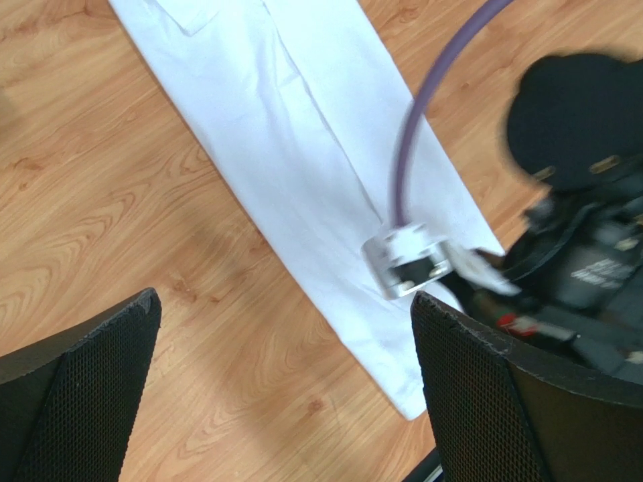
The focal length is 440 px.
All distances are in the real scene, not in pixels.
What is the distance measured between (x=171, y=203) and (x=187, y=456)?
9.31 inches

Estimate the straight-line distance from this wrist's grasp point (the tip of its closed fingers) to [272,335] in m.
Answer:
0.280

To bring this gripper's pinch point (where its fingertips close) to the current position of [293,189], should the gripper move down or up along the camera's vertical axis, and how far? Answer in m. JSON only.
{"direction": "up", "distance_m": 0.072}

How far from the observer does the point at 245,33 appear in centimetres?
43.5

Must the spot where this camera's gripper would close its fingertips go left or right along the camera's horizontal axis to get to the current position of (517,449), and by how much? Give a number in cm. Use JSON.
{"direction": "right", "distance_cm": 4.9}

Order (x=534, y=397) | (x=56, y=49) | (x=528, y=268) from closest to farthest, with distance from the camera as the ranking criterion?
(x=534, y=397), (x=528, y=268), (x=56, y=49)

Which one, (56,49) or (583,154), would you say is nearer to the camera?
(583,154)

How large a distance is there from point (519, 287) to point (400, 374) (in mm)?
228

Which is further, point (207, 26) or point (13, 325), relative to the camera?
point (207, 26)

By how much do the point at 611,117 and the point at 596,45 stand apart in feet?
1.498

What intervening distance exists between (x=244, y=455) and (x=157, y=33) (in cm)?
41.6

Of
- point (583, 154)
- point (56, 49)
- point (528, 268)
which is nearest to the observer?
point (583, 154)

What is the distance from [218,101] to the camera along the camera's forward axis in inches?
16.62

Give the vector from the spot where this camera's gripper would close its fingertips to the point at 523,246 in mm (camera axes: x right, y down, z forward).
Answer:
(130, -18, 113)

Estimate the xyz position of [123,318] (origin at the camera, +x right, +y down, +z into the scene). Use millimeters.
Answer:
(-53, 21, 112)

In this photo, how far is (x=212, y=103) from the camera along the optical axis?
421 millimetres

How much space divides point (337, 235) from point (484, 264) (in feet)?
0.688

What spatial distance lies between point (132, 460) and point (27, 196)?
260 mm

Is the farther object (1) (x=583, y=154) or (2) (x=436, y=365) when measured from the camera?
(1) (x=583, y=154)

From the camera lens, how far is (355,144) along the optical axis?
45.1cm

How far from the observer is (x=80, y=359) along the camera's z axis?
8.8 cm

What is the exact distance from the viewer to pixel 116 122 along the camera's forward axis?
0.399 meters

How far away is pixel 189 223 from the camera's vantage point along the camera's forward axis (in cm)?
40.7

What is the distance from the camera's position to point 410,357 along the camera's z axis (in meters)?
0.446

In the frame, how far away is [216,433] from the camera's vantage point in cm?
39.7

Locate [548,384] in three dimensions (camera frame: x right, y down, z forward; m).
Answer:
(0.038, 0.024, 0.076)

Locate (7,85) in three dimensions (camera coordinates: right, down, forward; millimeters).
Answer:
(-291, -145, 378)
